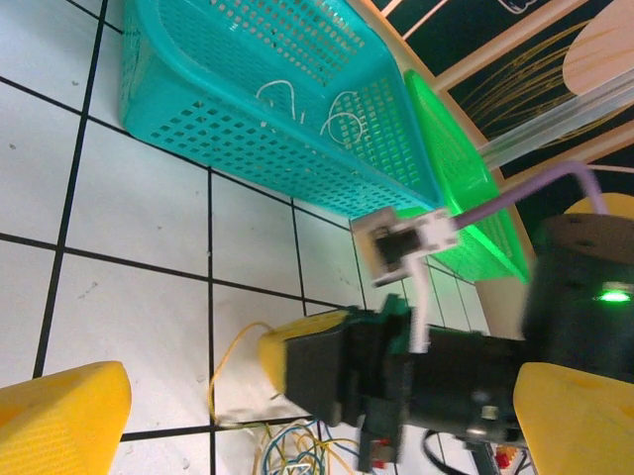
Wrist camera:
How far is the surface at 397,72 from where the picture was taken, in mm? 508 millimeters
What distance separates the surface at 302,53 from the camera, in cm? 48 centimeters
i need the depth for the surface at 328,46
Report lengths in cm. 48 centimeters
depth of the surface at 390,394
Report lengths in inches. 7 inches
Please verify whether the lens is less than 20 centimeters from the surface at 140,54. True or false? false
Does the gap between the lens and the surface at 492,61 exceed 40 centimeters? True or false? true
